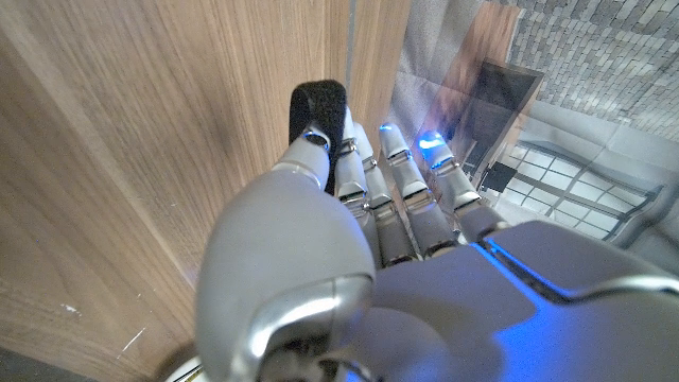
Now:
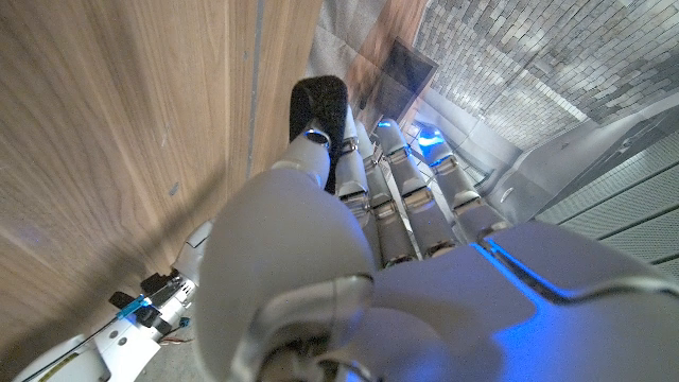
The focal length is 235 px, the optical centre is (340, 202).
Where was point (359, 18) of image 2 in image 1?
[439, 53]
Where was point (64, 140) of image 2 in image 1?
[212, 183]
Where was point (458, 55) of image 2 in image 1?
[572, 55]
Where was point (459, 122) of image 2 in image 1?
[587, 132]
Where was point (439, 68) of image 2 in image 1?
[546, 76]
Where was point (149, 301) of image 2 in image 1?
hidden
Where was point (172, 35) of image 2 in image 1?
[284, 94]
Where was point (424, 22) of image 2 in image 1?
[518, 34]
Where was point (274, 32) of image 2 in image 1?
[360, 82]
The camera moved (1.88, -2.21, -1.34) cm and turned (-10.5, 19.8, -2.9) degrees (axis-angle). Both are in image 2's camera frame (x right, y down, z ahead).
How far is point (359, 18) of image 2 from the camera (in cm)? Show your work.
Same point in image 1: (439, 53)
Lens distortion: small, but non-square pixels can throw off triangulation
Estimated depth ≈ 56.4 cm
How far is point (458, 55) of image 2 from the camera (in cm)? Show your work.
Same point in image 1: (572, 55)
Lens distortion: small, but non-square pixels can throw off triangulation
Estimated depth ≈ 55.0 cm
